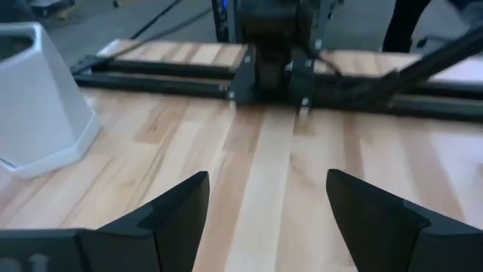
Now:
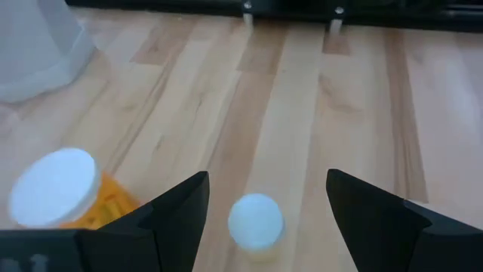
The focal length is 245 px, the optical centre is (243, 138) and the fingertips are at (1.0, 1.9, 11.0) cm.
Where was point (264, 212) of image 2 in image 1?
out of view
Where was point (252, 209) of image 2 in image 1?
out of view
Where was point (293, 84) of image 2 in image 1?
[268, 162]
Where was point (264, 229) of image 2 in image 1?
out of view
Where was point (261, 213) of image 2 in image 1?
out of view
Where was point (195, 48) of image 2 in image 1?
[187, 128]
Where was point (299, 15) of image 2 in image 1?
[273, 103]
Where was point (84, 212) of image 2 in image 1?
out of view
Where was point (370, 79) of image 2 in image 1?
[331, 158]
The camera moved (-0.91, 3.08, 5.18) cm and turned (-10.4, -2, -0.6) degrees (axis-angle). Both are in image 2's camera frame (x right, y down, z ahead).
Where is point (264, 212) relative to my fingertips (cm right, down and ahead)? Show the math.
Same point in image 1: out of view, so can't triangulate
Depth ≈ 11.8 cm
Right of the camera = (x − centre x) × depth / focal length = (264 − 243) × 11.8 / 245 = 1.0 cm
Down from the camera = (y − centre y) × depth / focal length = (212 − 138) × 11.8 / 245 = 3.6 cm
Offset = (right, down, depth) − fingertips = (1.0, 3.6, 11.8) − (1.0, 1.9, 11.0) = (0.0, 1.7, 0.8) cm
Would closing now pinch that exact spot? no
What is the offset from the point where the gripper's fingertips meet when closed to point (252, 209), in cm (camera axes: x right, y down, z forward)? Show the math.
Same point in image 1: out of view, so can't triangulate
Depth ≈ 11.9 cm
Right of the camera = (x − centre x) × depth / focal length = (252 − 243) × 11.9 / 245 = 0.4 cm
Down from the camera = (y − centre y) × depth / focal length = (209 − 138) × 11.9 / 245 = 3.4 cm
Offset = (right, down, depth) − fingertips = (0.4, 3.4, 11.9) − (1.0, 1.9, 11.0) = (-0.6, 1.5, 0.9) cm
Would closing now pinch that exact spot? maybe
